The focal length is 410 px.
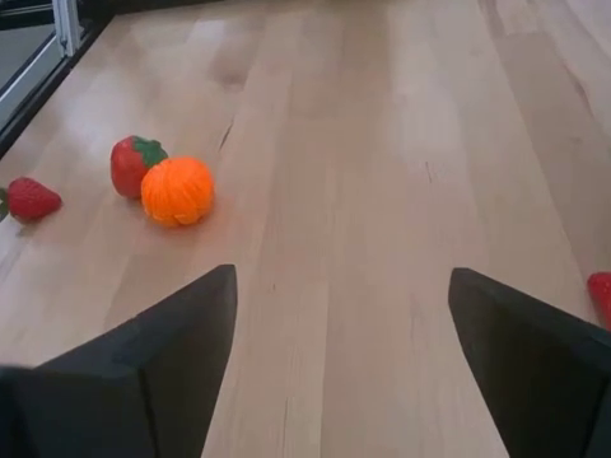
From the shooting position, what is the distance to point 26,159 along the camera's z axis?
39.8 cm

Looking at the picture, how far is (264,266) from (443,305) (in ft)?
0.37

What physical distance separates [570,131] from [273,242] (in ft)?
0.77

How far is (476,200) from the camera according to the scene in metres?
0.28

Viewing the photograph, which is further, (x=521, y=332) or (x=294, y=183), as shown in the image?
(x=294, y=183)

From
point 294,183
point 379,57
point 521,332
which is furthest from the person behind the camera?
point 379,57

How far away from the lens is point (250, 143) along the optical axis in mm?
357

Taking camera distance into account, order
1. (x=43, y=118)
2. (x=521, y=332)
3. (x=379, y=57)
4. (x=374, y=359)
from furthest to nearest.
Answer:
(x=43, y=118), (x=379, y=57), (x=374, y=359), (x=521, y=332)

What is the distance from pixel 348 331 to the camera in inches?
9.22

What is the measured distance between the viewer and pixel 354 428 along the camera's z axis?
202 millimetres

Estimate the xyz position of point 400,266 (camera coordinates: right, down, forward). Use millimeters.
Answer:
(58, 23, 255)

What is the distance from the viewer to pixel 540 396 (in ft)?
0.24

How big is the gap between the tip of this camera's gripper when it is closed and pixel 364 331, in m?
0.13

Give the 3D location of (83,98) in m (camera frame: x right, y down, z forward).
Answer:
(-0.248, -0.146, 0.458)

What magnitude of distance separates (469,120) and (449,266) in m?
0.14

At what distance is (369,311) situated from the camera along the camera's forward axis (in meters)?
0.24

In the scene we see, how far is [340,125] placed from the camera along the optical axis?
1.155ft

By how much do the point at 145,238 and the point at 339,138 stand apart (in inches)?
6.73

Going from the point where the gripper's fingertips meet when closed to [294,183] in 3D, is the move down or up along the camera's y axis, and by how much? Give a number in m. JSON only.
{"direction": "up", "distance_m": 0.053}

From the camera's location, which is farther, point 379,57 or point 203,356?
point 379,57

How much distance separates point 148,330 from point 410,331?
18.5 cm

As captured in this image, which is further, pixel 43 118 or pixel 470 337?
pixel 43 118

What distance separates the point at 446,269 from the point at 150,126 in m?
0.30

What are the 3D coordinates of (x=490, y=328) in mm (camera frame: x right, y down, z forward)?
(40, 21, 88)

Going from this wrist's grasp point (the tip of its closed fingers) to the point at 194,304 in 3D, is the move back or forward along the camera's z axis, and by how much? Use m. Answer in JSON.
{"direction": "back", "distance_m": 0.030}

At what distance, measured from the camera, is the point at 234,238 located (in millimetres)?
291

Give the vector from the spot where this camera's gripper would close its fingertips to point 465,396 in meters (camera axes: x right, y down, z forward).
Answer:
(0.068, 0.064, 0.093)
